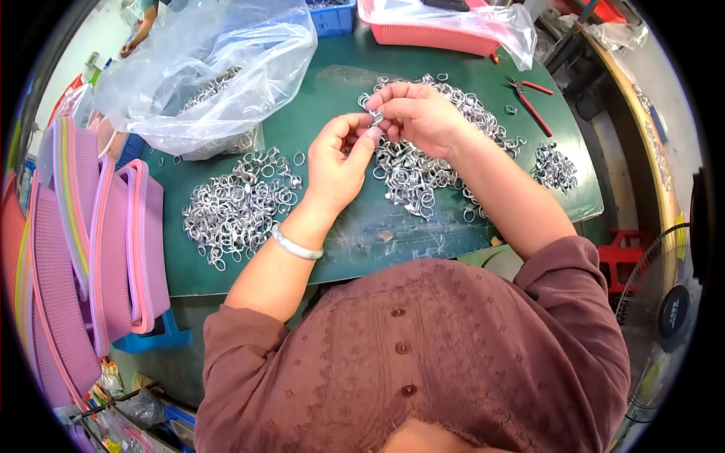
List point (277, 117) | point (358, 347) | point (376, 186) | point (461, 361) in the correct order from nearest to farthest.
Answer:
1. point (461, 361)
2. point (358, 347)
3. point (376, 186)
4. point (277, 117)

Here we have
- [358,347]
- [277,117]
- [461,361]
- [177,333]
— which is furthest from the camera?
[177,333]

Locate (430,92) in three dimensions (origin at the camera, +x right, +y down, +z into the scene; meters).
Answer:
(0.080, -0.142, 0.205)

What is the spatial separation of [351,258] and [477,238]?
0.183m

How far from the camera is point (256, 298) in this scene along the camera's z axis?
25.1 cm

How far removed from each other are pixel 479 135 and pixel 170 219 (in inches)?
19.59

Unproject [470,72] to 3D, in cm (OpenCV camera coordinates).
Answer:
(22.4, -29.8, 33.4)

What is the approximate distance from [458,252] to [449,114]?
18.6cm

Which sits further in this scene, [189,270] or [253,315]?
[189,270]

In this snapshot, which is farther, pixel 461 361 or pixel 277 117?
pixel 277 117

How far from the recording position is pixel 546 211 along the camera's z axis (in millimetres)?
195

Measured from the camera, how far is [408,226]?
0.307 m

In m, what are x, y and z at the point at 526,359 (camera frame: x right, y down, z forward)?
(0.135, 0.104, 0.122)

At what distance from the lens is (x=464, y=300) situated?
205 millimetres

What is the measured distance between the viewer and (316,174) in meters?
0.229

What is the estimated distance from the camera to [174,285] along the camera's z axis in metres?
0.319

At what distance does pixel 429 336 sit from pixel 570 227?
22.7cm

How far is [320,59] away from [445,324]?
46.2 cm

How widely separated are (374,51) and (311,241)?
374 mm

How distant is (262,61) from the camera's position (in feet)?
0.596

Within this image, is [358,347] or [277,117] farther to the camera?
[277,117]

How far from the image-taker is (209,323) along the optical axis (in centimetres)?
22.2

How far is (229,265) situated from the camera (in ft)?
1.037
